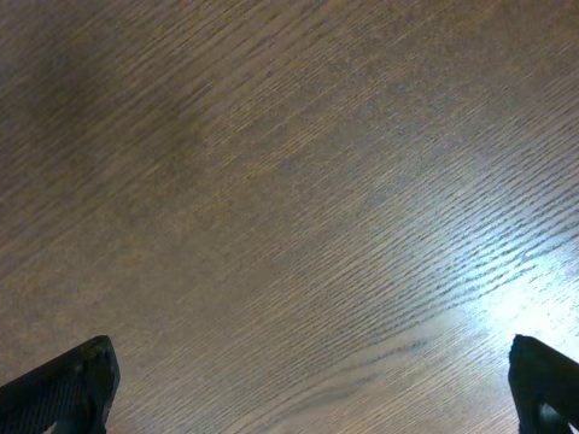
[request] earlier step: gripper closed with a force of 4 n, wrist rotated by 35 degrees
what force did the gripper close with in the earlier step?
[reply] it closed with a force of 4 n.
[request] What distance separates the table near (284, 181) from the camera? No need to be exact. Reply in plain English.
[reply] Roughly 204 mm.
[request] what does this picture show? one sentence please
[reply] it shows a bare brown wooden-looking surface seen from above, with the black tips of a gripper at the lower corners.
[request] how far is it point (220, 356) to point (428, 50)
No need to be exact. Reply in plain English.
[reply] About 198 mm, straight-line.
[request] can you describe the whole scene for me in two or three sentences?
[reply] the view is filled by a dark brown wood-look surface with nothing resting on it. a bright patch of light reflects off the right side, and there's a darker shadowy area toward the upper left. two black gripper fingertips poke in at the bottom left and bottom right corners.
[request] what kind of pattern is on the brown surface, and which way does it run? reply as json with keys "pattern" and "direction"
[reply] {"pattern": "wood grain", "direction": "diagonal, from lower left to upper right"}
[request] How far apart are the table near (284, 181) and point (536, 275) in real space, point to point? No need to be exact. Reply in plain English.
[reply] Somewhere around 154 mm.
